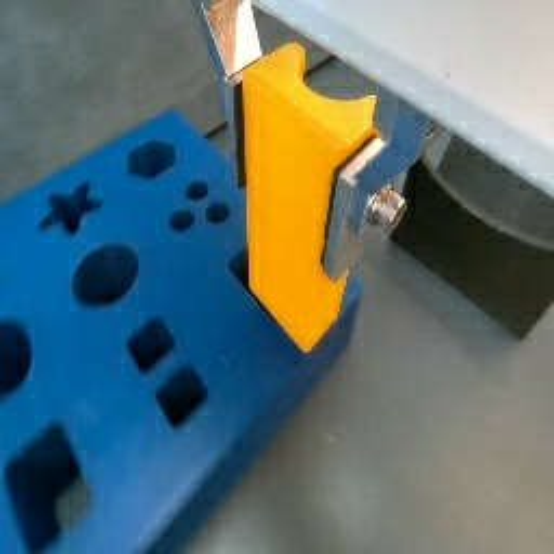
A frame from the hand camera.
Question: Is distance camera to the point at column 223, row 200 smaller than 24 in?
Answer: yes

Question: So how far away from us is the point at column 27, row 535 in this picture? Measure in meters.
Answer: roughly 0.156 m

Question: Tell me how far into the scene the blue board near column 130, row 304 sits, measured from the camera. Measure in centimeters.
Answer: roughly 21.2 cm

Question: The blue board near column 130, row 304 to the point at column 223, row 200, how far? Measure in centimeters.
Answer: roughly 9.1 cm

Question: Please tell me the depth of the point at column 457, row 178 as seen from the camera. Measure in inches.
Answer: roughly 12.9 in

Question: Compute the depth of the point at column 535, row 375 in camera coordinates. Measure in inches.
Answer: roughly 9.5 in

